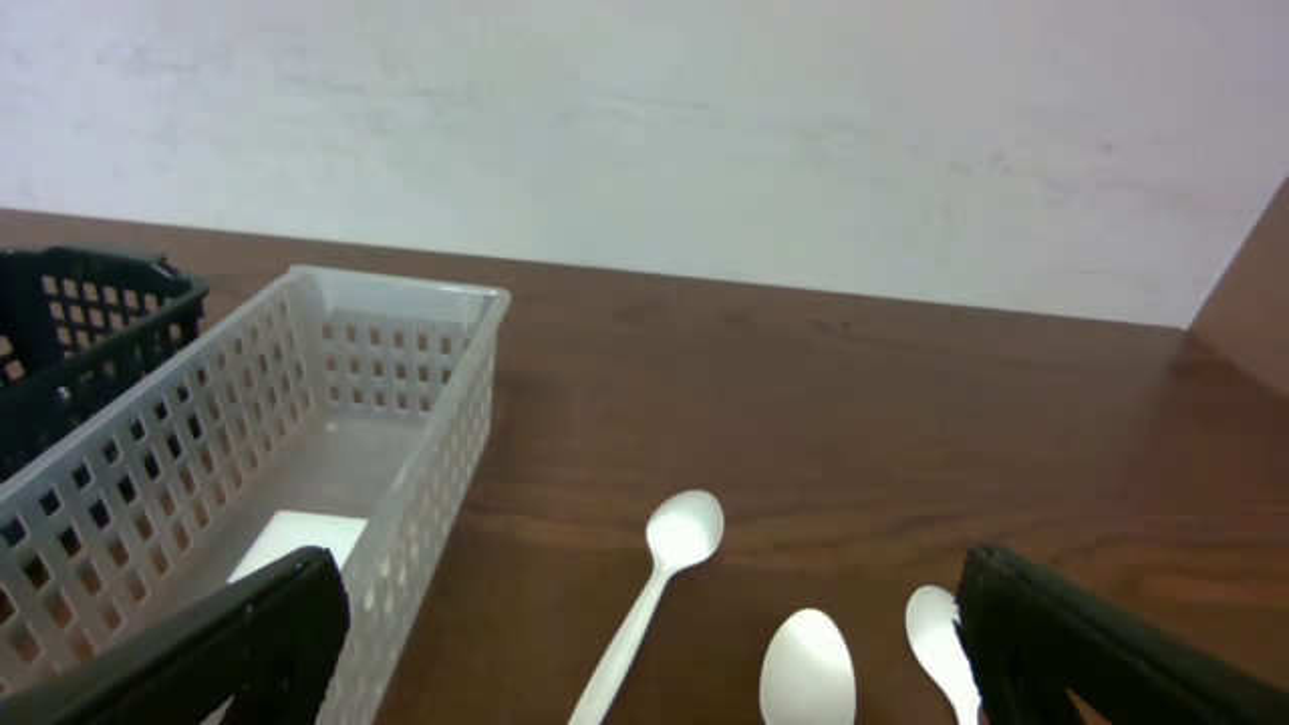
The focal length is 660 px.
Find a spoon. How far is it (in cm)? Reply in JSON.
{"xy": [808, 675], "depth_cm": 26.7}
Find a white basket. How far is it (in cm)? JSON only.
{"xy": [315, 413], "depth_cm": 38.2}
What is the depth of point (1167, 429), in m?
0.477
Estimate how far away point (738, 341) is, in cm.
52.6
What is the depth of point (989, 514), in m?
0.376
